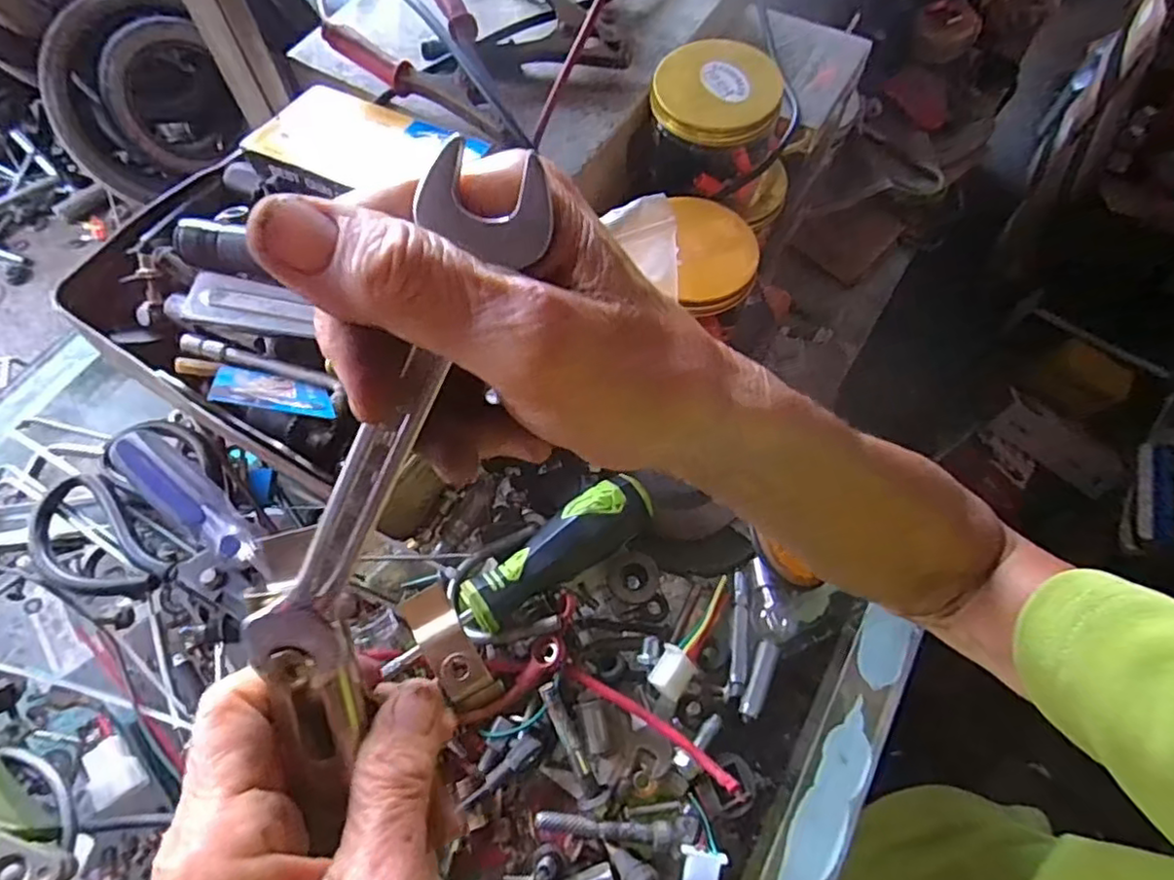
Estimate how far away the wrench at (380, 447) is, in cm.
15.6
